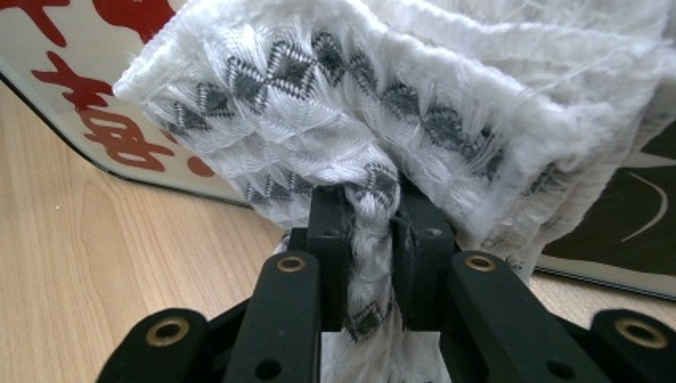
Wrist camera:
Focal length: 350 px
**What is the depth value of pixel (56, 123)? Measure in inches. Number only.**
6.5

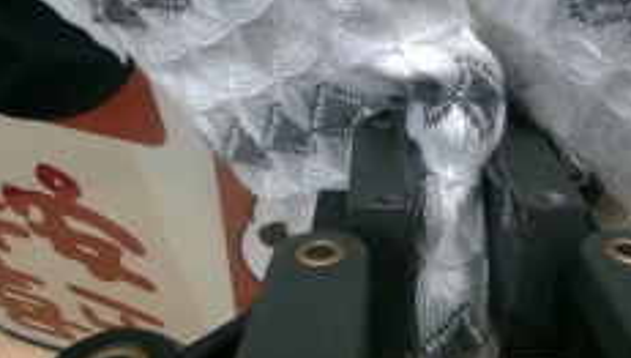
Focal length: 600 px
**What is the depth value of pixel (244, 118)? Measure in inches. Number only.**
3.9

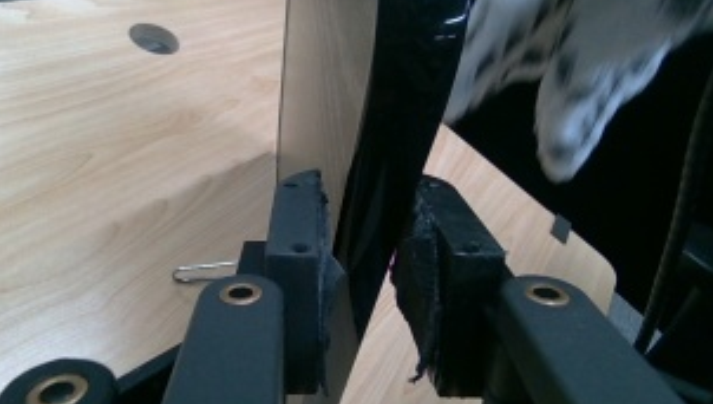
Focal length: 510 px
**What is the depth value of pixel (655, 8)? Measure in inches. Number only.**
6.3

